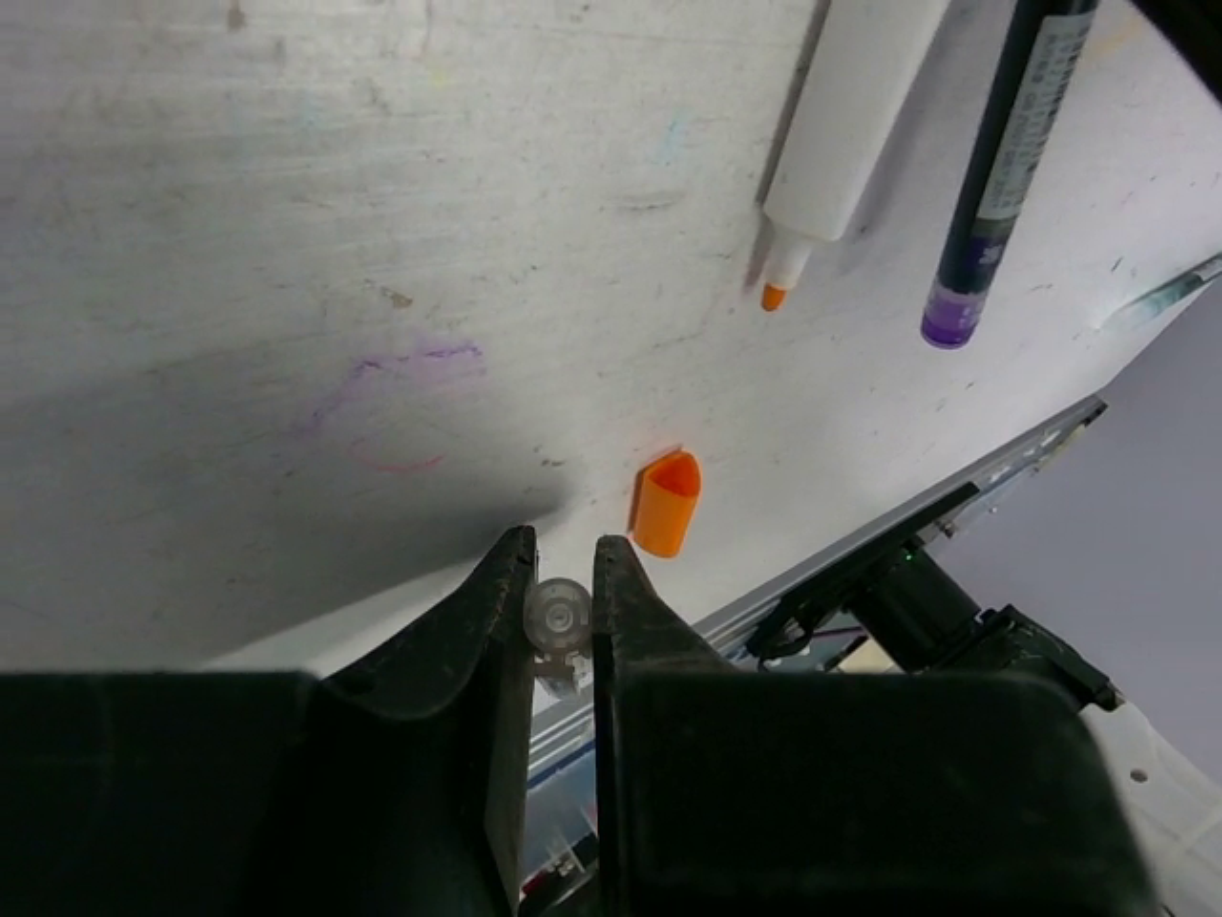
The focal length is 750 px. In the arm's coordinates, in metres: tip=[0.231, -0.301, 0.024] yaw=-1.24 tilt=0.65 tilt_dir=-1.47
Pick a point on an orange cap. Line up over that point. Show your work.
Orange cap: pixel (669, 491)
Spot straight below the gripper: (543, 517)
Offset right in the picture ≈ 0.027 m
Offset up in the picture ≈ -0.007 m, ignoring height (the point only appears above the landing spot because of the viewpoint)
Picture right, in the arm's axes = (cos(yaw), sin(yaw)) = (cos(-1.24), sin(-1.24)) = (0.325, -0.946)
Picture up, in the arm's axes = (-sin(yaw), cos(yaw)) = (0.946, 0.325)
Move = offset right × picture right + offset up × picture up = 0.027 × (0.325, -0.946) + (-0.007) × (0.946, 0.325) = (0.002, -0.028) m
Goal = tip + move = (0.231, -0.301) + (0.002, -0.028) = (0.233, -0.329) m
Distance to move = √(0.002² + (-0.028)²) = 0.028 m
Lined up to begin with (within 0.02 m)? 0.028 ≥ 0.02, so no
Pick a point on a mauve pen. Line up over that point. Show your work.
Mauve pen: pixel (1045, 37)
Spot straight below the gripper: (543, 517)
Offset right in the picture ≈ 0.068 m
Offset up in the picture ≈ 0.084 m
Picture right, in the arm's axes = (cos(yaw), sin(yaw)) = (cos(-1.24), sin(-1.24)) = (0.325, -0.946)
Picture up, in the arm's axes = (-sin(yaw), cos(yaw)) = (0.946, 0.325)
Move = offset right × picture right + offset up × picture up = 0.068 × (0.325, -0.946) + 0.084 × (0.946, 0.325) = (0.102, -0.037) m
Goal = tip + move = (0.231, -0.301) + (0.102, -0.037) = (0.333, -0.338) m
Distance to move = √(0.102² + (-0.037)²) = 0.109 m
Lined up to begin with (within 0.02 m)? 0.109 ≥ 0.02, so no
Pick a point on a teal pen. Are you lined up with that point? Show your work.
Teal pen: pixel (1152, 304)
Spot straight below the gripper: (543, 517)
Offset right in the picture ≈ 0.345 m
Offset up in the picture ≈ -0.143 m, ignoring height (the point only appears above the landing spot because of the viewpoint)
Picture right, in the arm's axes = (cos(yaw), sin(yaw)) = (cos(-1.24), sin(-1.24)) = (0.325, -0.946)
Picture up, in the arm's axes = (-sin(yaw), cos(yaw)) = (0.946, 0.325)
Move = offset right × picture right + offset up × picture up = 0.345 × (0.325, -0.946) + (-0.143) × (0.946, 0.325) = (-0.023, -0.373) m
Goal = tip + move = (0.231, -0.301) + (-0.023, -0.373) = (0.208, -0.674) m
Distance to move = √((-0.023)² + (-0.373)²) = 0.374 m
Lined up (within 0.02 m)? 0.374 ≥ 0.02, so no
